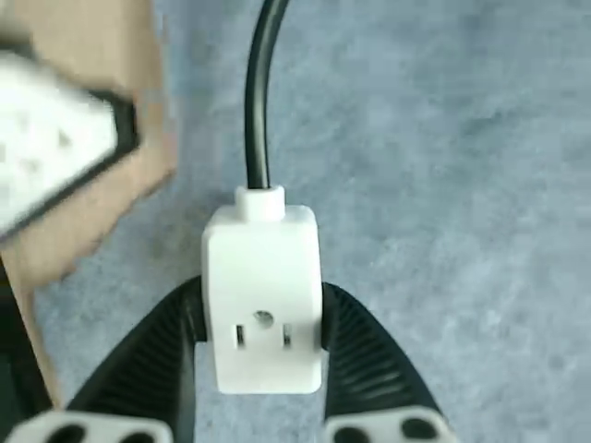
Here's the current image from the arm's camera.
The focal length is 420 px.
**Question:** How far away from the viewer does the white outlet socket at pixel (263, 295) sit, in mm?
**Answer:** Somewhere near 110 mm.

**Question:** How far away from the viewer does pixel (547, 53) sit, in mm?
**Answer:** Somewhere near 123 mm.

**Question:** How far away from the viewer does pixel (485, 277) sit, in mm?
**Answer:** Somewhere near 149 mm.

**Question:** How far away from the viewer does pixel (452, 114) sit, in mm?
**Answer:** Somewhere near 129 mm.

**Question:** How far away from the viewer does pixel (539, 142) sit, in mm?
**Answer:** Somewhere near 131 mm.

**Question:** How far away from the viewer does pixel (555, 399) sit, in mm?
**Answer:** Somewhere near 167 mm.

